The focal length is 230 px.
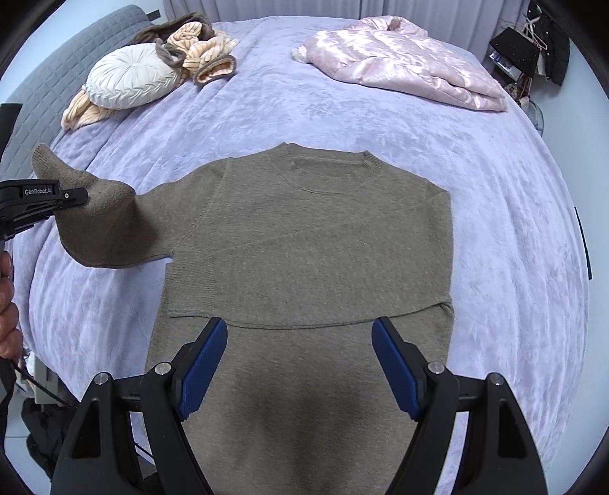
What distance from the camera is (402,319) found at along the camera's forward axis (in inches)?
10.37

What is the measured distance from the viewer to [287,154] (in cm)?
35.5

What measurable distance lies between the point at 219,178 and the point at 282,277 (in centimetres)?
20.2

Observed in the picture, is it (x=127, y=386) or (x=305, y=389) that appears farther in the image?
(x=305, y=389)

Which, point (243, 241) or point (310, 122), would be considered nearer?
point (243, 241)

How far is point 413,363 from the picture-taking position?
2.88 inches

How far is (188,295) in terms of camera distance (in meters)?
0.293

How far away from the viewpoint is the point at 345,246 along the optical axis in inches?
11.85

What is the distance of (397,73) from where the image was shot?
1.250ft

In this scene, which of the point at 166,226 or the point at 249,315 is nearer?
the point at 249,315

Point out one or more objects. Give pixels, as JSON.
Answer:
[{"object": "lilac bedspread", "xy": [506, 244]}, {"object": "grey quilted headboard", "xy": [57, 72]}]

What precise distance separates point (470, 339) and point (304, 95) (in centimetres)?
55.2

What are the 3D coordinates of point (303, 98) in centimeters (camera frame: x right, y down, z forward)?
(1.0, -34.7, 41.7)

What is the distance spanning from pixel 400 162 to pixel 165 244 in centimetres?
40.1

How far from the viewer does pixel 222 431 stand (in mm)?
220

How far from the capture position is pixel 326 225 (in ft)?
1.029

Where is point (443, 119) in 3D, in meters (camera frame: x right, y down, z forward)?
(0.325, -0.315, 0.377)

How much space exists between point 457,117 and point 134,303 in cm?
75.6
